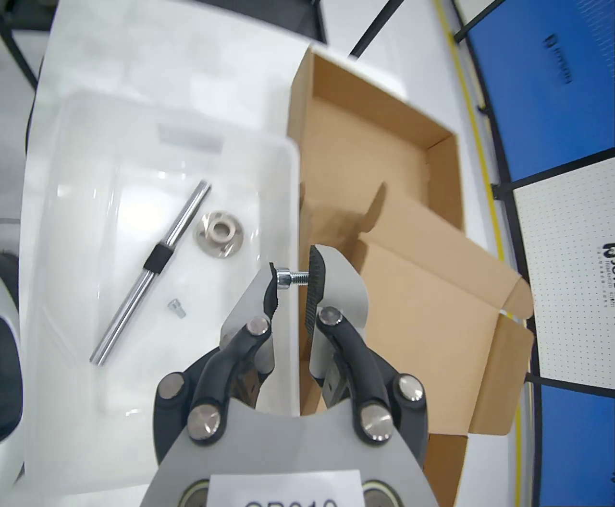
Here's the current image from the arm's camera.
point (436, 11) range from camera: 1.972 m
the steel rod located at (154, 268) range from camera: 0.249 m
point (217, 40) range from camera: 0.333 m
